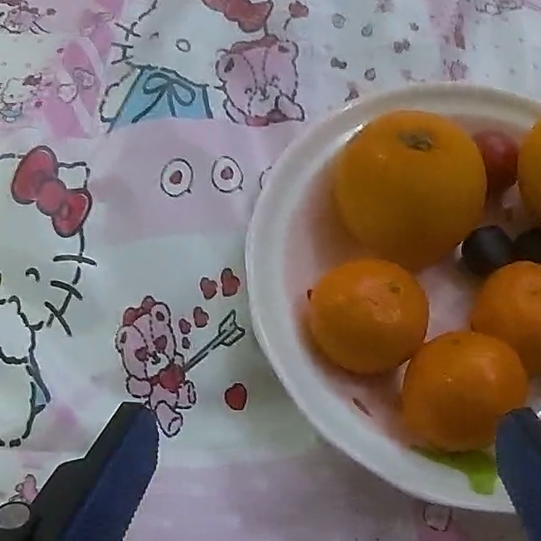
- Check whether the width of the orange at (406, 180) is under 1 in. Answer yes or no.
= no
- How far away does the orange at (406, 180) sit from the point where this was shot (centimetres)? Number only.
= 18.2
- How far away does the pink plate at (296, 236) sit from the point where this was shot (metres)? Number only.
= 0.208
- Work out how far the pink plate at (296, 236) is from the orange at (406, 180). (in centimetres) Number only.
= 5.2
